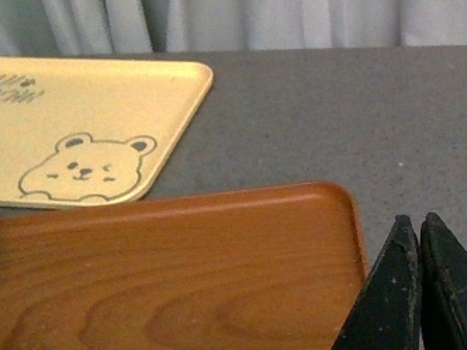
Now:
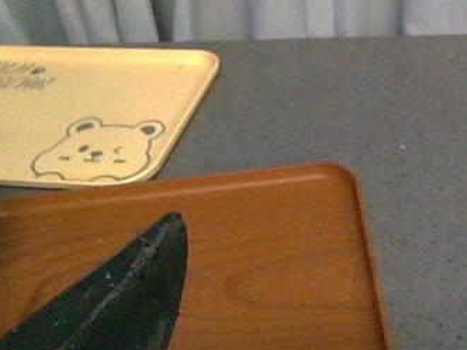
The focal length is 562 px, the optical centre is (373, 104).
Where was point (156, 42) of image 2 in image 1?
[149, 53]
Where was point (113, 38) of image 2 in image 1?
[105, 49]
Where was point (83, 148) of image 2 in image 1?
[72, 165]
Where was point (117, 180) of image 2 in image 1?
[106, 200]
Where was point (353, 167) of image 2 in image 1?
[350, 187]
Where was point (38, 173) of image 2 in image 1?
[25, 192]
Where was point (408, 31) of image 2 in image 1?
[407, 42]
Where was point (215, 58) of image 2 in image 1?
[209, 70]
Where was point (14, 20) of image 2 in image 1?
[4, 31]
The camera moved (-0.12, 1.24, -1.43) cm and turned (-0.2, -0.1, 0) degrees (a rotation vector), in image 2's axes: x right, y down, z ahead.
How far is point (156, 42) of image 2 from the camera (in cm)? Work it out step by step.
Match in image 1: (149, 53)
Lens distortion: small
With the camera's turn undone = (149, 53) rotated by (0.2, 0.1, 0) degrees = (150, 51)
Parallax in y = 51 - 42 = 9 px, too small to triangulate
Estimated depth ≈ 68.9 cm
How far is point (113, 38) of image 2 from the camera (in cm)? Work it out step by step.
Match in image 1: (105, 49)
Lens distortion: small
With the camera's turn undone = (105, 49) rotated by (0.2, 0.1, 0) degrees = (106, 47)
Parallax in y = 47 - 38 = 9 px, too small to triangulate
Estimated depth ≈ 69.6 cm
